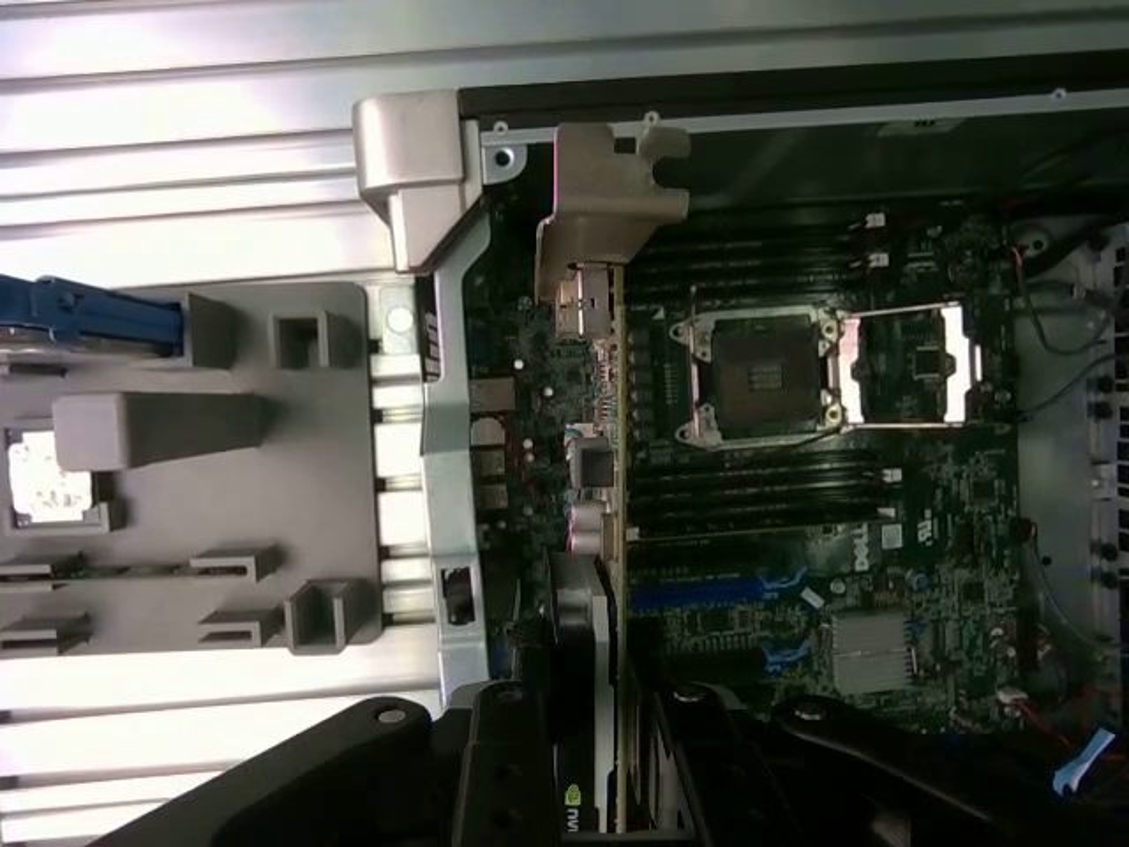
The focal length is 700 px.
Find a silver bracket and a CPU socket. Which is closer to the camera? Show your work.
Silver bracket: at (417, 157), depth ≈ 22.7 cm
CPU socket: at (762, 362), depth ≈ 38.1 cm
Depths: 22.7 < 38.1
Closer: silver bracket
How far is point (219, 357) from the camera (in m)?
0.378
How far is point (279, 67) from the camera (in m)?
0.387
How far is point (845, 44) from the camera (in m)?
0.389
